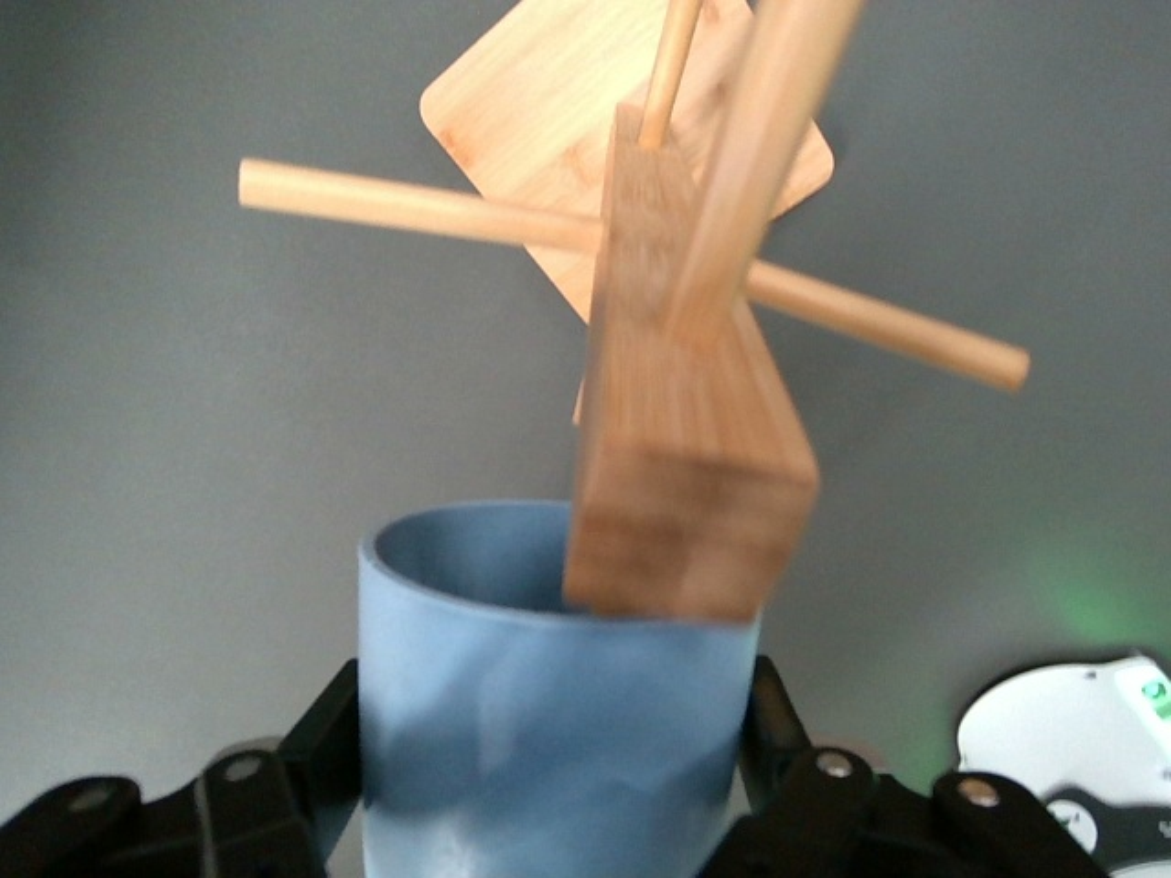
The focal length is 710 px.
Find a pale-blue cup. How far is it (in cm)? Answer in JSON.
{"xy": [546, 739], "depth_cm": 10.7}
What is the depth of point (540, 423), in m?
0.458
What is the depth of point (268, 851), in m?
0.085
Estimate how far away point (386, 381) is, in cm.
44.8
